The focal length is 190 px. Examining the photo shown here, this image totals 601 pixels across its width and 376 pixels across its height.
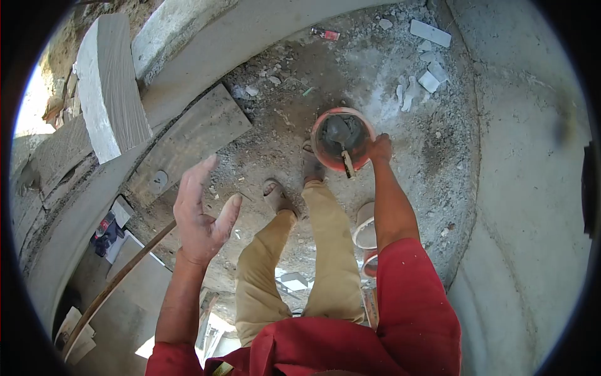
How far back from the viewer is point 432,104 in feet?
2.17

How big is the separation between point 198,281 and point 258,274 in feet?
1.10

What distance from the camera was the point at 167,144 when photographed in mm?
754

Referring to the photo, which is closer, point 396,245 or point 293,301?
point 396,245

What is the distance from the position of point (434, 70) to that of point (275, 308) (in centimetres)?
110.1

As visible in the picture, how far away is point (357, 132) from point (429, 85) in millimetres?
405

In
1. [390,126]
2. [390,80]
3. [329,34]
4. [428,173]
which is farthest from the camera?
[428,173]

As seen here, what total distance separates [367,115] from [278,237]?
24.65 inches

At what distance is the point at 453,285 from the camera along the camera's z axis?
1.32 metres

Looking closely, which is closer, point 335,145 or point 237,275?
point 237,275

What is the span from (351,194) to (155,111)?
0.89 m

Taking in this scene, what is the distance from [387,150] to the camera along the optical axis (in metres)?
0.50

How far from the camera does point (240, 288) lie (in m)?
0.52

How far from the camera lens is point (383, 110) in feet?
2.35

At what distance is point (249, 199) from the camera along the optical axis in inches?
39.32

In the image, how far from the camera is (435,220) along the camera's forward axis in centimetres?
107.0

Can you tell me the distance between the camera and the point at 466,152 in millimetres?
755

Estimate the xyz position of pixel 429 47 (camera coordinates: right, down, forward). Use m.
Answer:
(0.547, -0.616, 0.519)

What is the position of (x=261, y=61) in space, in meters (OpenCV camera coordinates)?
(-0.166, -0.503, 0.620)

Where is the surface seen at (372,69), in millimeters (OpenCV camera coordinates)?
(280, -487, 631)

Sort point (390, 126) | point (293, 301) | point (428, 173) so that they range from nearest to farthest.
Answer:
point (390, 126) → point (428, 173) → point (293, 301)

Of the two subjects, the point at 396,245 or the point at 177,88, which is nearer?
the point at 396,245

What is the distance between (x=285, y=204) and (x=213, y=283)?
133.2 centimetres
